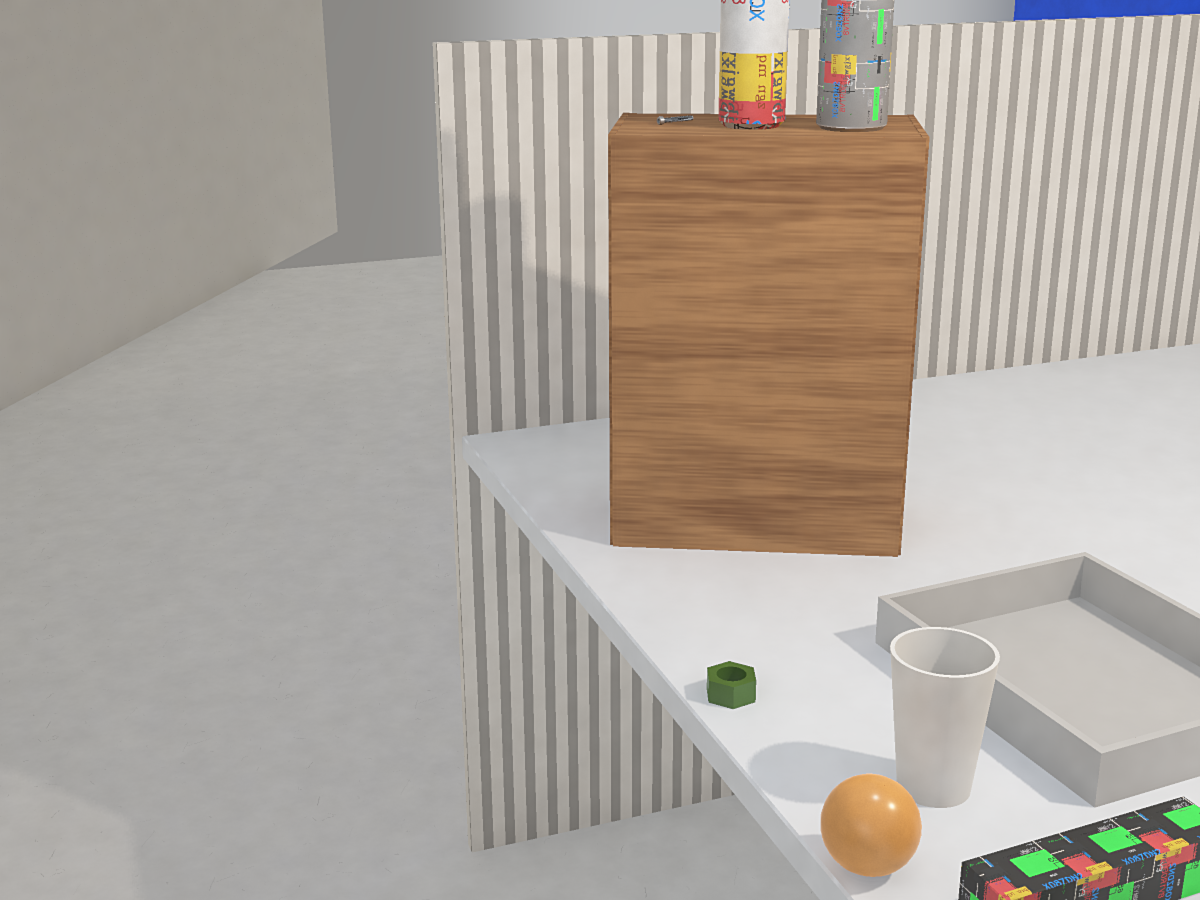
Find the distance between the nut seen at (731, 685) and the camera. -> ~46.9 inches
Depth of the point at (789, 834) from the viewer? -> ~41.1 inches
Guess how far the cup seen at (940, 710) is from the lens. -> ~40.4 inches
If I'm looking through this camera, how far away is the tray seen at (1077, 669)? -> ~49.1 inches
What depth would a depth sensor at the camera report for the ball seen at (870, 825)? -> ~37.6 inches
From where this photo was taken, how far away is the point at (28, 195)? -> ~152.7 inches
